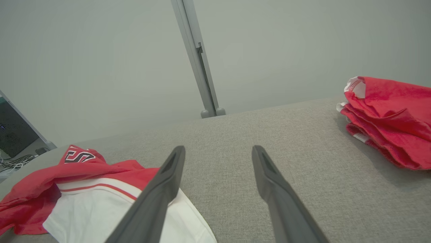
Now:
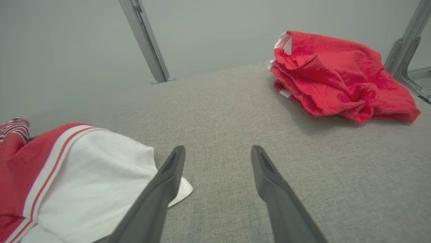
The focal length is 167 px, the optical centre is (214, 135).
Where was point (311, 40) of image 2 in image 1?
[385, 86]
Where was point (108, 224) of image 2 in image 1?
out of view
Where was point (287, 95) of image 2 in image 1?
[363, 139]
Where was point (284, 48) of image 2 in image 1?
[354, 91]
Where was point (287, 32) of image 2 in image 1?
[359, 77]
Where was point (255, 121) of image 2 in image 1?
[333, 166]
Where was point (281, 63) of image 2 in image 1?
[358, 108]
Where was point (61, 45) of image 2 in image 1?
[132, 79]
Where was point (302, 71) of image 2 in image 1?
[389, 122]
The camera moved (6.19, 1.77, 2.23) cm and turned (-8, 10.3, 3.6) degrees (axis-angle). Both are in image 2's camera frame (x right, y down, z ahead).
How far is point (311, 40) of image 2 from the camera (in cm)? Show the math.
Same point in image 1: (385, 86)
Lens distortion: too large to triangulate
Depth by eye ≈ 24.6 cm
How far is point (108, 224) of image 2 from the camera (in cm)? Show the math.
Same point in image 1: out of view, so can't triangulate
Depth by eye ≈ 14.1 cm
